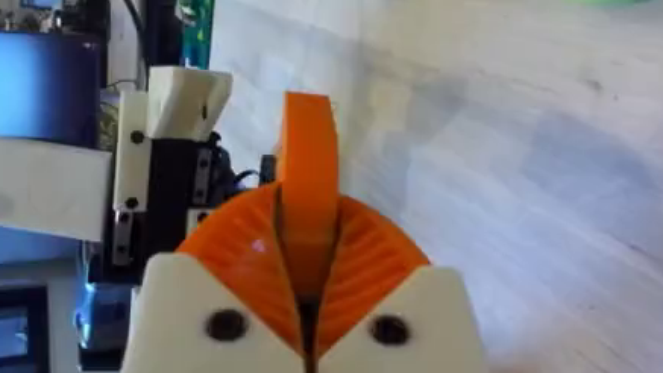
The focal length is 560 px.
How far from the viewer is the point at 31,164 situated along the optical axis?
1.106 feet

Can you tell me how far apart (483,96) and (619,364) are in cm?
15.6

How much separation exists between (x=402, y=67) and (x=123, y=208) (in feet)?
0.700

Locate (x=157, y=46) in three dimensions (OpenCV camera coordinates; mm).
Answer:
(-688, -555, 2146)

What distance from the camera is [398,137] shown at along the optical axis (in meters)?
0.406

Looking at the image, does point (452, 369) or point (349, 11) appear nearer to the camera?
point (452, 369)

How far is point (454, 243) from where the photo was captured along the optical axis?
356 millimetres

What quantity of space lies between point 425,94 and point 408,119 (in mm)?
24

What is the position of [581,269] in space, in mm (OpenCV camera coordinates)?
(120, 40, 276)

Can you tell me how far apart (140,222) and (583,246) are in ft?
0.810

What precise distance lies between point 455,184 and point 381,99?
104 millimetres

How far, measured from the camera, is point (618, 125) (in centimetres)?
25.6

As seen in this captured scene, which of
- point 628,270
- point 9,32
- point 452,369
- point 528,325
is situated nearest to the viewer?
point 452,369

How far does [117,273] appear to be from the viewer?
1.117 ft

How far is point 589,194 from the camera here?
0.888 feet

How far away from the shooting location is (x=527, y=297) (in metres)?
0.306

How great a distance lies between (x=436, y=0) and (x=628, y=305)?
0.215 meters

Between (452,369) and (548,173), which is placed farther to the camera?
(548,173)

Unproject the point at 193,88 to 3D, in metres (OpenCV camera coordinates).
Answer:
(-0.075, -0.054, 0.299)

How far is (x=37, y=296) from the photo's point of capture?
373.1 centimetres

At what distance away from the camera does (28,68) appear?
1.583 meters

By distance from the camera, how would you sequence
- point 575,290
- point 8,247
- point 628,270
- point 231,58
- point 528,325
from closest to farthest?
point 628,270 → point 575,290 → point 528,325 → point 231,58 → point 8,247

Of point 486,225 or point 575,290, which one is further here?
point 486,225
